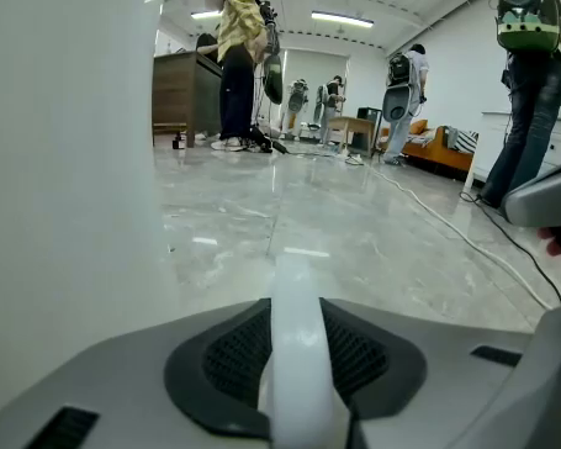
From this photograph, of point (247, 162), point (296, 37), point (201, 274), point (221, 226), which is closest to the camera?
point (201, 274)

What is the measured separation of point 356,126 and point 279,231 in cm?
217.4

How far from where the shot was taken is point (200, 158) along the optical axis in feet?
2.976

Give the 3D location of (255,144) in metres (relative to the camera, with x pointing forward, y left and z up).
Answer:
(1.349, 0.194, 0.611)

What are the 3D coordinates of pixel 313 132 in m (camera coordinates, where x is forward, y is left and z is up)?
(4.600, -0.886, 2.475)

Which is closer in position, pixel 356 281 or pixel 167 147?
pixel 356 281

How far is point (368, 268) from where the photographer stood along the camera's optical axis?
249mm

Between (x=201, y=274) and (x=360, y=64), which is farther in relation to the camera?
(x=360, y=64)

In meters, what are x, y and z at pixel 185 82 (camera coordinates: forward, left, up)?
(1.084, 0.724, 1.047)

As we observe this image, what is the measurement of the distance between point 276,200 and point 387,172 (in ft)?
3.623

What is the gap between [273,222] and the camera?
1.150 ft

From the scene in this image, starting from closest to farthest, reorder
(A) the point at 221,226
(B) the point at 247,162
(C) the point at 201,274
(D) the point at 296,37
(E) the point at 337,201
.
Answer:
(C) the point at 201,274 < (A) the point at 221,226 < (E) the point at 337,201 < (B) the point at 247,162 < (D) the point at 296,37

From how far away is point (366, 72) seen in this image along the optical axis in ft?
11.977

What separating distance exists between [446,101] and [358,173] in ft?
9.289

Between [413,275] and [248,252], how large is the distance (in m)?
0.247

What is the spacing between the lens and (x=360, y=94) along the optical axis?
3.956 m

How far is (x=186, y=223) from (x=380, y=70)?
5818mm

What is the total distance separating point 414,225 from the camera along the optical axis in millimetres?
397

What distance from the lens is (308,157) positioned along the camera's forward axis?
130.9 centimetres

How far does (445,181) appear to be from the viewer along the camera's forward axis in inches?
51.47

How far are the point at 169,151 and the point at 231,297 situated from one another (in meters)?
1.294

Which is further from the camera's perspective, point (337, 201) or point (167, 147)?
point (167, 147)

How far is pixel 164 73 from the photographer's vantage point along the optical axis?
1.048 m
